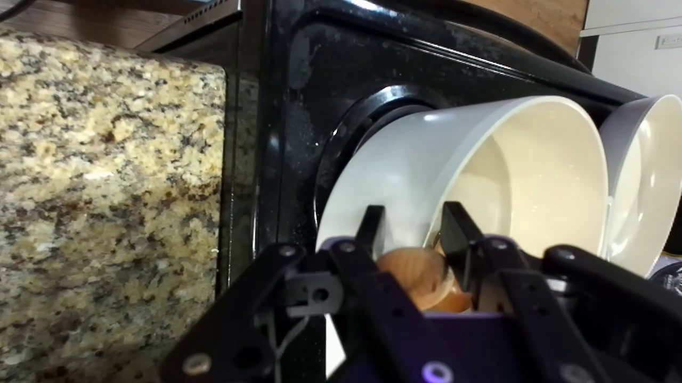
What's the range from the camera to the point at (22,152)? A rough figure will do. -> 23 cm
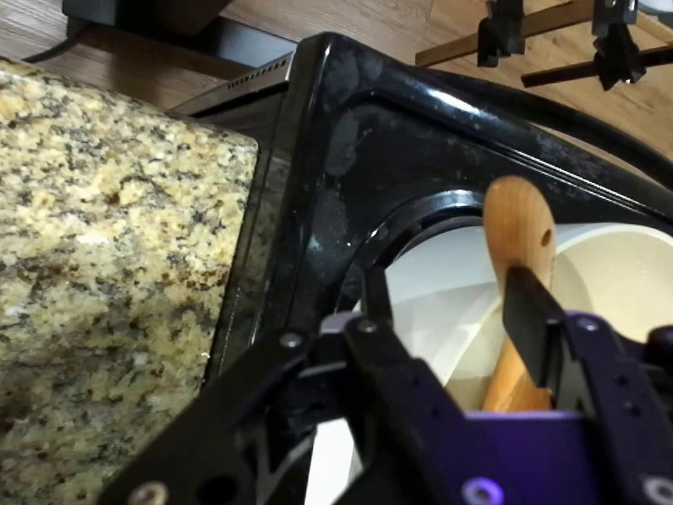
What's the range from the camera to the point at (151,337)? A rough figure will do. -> 32 cm
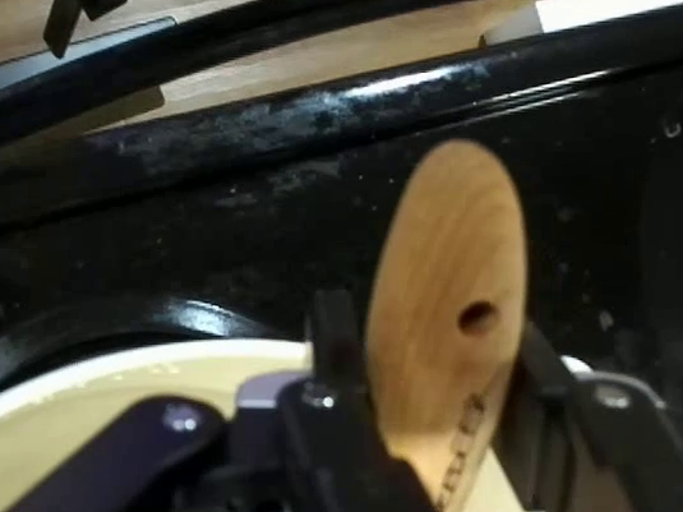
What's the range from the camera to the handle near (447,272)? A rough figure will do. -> 14 cm
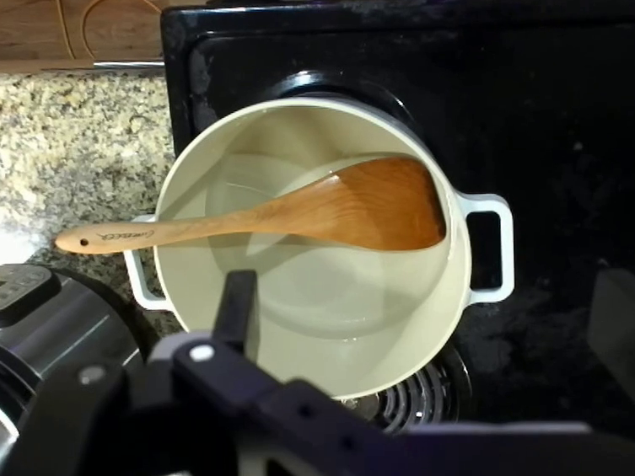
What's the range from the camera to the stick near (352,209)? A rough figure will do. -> 53 cm
